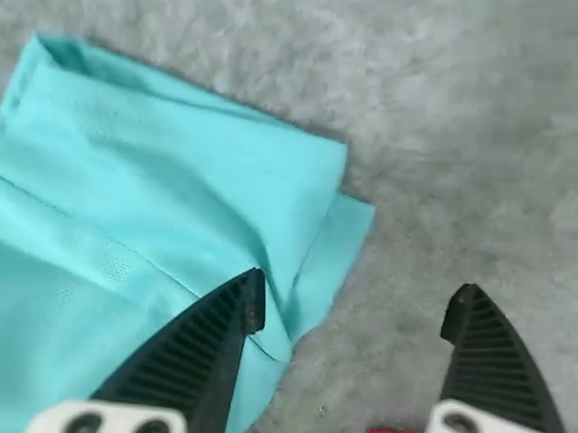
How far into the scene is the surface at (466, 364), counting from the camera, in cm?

8.9 centimeters from the camera.

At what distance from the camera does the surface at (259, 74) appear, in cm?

The surface at (259, 74) sits about 14.6 centimeters away.

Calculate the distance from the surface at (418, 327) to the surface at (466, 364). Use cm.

About 10.2 centimeters, straight-line.

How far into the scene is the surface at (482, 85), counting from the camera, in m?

Its depth is about 0.154 meters.

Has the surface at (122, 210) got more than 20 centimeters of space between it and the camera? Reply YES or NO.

NO

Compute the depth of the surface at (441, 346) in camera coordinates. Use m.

The camera is 0.192 meters from the surface at (441, 346).

